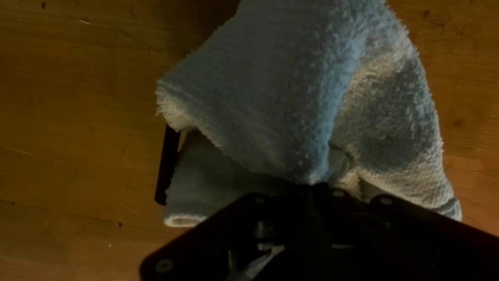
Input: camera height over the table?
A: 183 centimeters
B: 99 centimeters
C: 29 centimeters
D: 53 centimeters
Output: C
